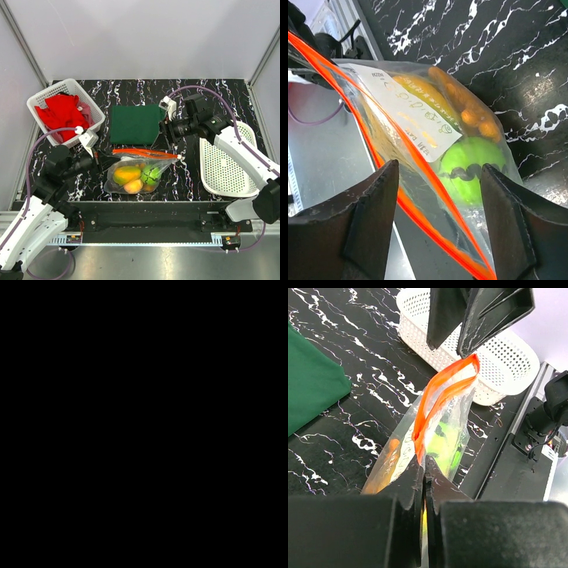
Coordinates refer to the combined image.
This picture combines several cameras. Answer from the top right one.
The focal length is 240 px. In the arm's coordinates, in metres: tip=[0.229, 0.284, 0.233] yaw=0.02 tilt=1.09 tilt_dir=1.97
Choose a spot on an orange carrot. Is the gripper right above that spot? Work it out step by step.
Orange carrot: at (466, 107)
Going straight down, the gripper lands at: (533, 160)
Error right in the image ≈ -0.047 m
Error up in the image ≈ 0.062 m
Image right, in the arm's axes = (cos(yaw), sin(yaw)) = (cos(0.02), sin(0.02)) = (1.000, 0.020)
Image up, in the arm's axes = (-sin(yaw), cos(yaw)) = (-0.020, 1.000)
Move = error right × image right + error up × image up = -0.047 × (1.000, 0.020) + 0.062 × (-0.020, 1.000) = (-0.048, 0.061) m
Target = tip + move = (0.229, 0.284) + (-0.048, 0.061) = (0.181, 0.345) m
Distance to move = √((-0.048)² + 0.061²) = 0.078 m
Lined up (within 0.02 m)? 0.078 ≥ 0.02, so no
